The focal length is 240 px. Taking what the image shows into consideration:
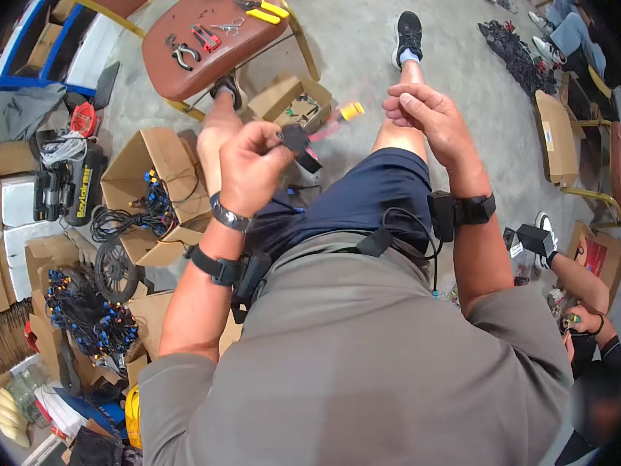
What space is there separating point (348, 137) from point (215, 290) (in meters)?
0.737

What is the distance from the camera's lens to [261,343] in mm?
204

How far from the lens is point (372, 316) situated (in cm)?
19.3

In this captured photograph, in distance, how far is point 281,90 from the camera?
0.709m

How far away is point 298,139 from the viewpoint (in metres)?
0.246

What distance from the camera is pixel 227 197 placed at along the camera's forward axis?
0.859 ft

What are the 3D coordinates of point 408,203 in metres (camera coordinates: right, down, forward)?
(0.180, -0.054, 0.412)

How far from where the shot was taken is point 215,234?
0.891ft

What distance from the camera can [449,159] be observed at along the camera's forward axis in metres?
0.261

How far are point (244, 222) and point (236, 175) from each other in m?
0.057

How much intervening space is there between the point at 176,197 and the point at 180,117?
0.545 metres

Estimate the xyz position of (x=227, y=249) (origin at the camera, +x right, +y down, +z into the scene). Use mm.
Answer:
(-100, 20, 277)

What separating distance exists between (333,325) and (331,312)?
2.0 cm

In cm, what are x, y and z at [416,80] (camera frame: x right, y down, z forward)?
(32.9, -46.8, 56.9)

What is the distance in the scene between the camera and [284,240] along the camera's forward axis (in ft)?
1.421

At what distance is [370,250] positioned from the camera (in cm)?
33.0
